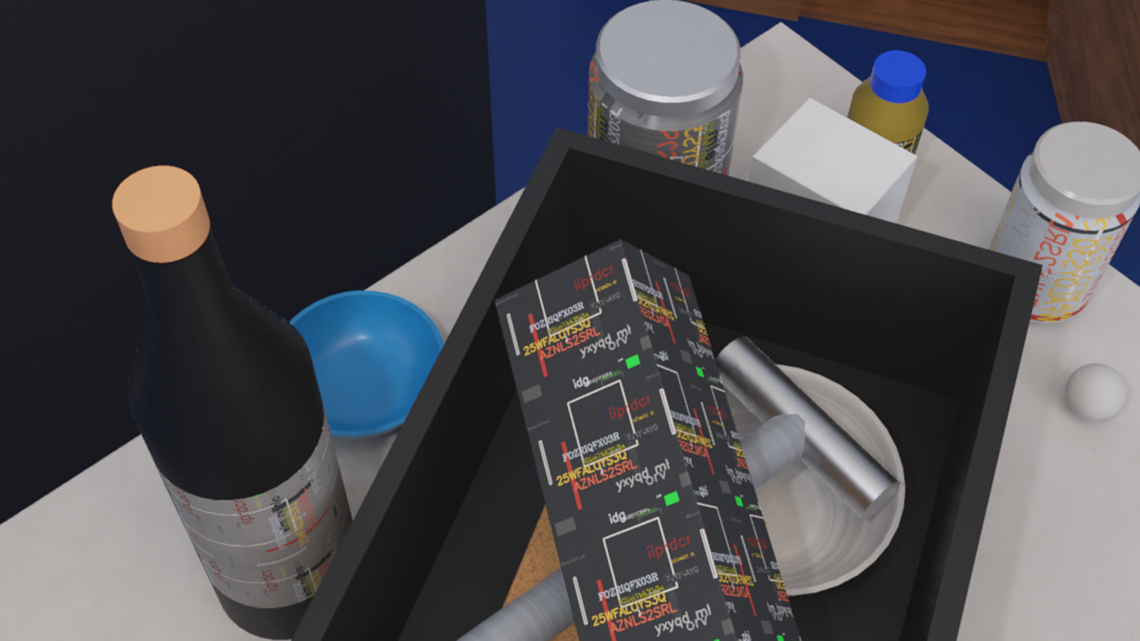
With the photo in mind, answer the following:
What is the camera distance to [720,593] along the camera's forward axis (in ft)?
1.823

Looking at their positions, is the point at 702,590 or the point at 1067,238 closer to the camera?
the point at 702,590

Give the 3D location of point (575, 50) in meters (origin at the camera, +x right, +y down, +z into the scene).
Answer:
(0.008, -0.371, 1.943)

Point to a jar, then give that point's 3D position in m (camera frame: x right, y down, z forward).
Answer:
[1070, 213], at (0.266, -0.057, 0.752)

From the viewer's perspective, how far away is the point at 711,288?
801 millimetres

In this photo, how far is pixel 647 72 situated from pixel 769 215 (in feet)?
0.327

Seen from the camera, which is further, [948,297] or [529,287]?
[948,297]

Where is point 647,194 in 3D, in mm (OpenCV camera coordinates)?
(42, -67, 756)

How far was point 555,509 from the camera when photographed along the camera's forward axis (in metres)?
0.601

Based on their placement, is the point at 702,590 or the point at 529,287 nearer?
the point at 702,590

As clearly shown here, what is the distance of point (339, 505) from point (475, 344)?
0.327 ft

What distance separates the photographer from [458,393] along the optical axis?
0.682 m

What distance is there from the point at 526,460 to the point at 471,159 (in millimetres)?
751

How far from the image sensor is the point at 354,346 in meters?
0.814

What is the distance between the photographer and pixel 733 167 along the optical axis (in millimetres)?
901

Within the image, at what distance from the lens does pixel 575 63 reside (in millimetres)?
1928

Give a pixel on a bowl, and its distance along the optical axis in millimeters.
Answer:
(368,359), 810 millimeters

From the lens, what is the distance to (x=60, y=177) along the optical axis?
43.65 inches

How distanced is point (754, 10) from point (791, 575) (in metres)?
1.383
